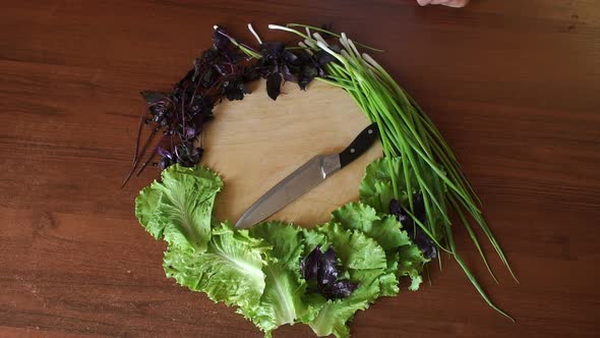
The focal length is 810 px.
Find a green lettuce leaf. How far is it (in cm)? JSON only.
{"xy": [223, 267], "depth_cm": 117.8}
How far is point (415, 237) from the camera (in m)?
1.18
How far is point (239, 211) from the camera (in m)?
1.22
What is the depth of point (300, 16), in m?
1.34
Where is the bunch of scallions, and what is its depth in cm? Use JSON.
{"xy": [403, 142], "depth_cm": 120.4}
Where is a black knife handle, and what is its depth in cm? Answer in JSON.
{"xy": [359, 145], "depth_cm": 122.7}
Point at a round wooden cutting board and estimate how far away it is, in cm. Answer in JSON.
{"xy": [285, 148], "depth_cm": 124.7}
